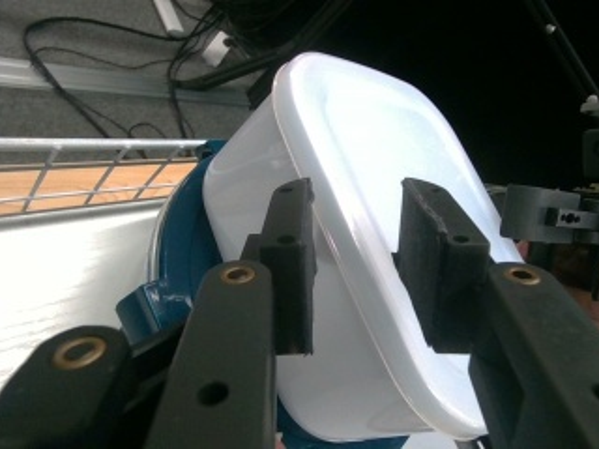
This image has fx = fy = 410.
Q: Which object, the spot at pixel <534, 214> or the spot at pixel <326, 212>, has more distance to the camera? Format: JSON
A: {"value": "spot at pixel <534, 214>"}
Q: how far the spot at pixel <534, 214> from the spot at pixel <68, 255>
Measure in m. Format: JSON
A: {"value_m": 0.205}
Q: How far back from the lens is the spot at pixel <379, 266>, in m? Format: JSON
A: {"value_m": 0.106}
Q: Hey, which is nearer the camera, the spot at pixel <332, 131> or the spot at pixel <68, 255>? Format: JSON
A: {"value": "spot at pixel <332, 131>"}
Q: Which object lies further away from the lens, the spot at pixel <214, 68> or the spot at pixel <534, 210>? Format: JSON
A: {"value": "spot at pixel <214, 68>"}
